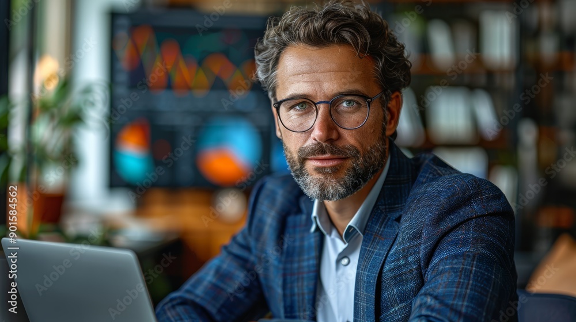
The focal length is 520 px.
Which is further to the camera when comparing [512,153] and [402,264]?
[512,153]

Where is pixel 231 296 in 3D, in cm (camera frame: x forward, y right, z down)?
(146, -16, 38)

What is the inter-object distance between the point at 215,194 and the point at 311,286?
7.39 ft

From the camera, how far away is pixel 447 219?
1.11 meters

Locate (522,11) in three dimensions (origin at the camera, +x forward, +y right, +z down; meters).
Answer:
(3.24, 1.46, -0.93)

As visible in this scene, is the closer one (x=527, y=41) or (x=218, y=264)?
(x=218, y=264)

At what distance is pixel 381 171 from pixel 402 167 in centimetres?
6

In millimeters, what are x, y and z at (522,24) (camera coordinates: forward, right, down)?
(3236, 1456, -849)

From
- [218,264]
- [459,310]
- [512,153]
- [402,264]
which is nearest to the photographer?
[459,310]

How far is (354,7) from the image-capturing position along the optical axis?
1.38 m

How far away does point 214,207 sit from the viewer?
11.5 ft

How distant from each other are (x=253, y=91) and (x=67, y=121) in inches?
48.5

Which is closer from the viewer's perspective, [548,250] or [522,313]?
[522,313]

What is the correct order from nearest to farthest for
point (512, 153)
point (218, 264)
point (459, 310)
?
point (459, 310)
point (218, 264)
point (512, 153)

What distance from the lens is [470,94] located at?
10.9 ft

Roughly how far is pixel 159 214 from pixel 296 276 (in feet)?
7.53

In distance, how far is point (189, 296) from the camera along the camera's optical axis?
1418mm

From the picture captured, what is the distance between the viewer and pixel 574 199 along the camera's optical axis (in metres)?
3.34

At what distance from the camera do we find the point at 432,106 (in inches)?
131

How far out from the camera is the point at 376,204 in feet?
4.25

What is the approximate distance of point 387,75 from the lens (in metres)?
1.33

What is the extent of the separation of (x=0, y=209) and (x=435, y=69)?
2.55 meters

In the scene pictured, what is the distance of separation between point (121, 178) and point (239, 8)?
1.40m
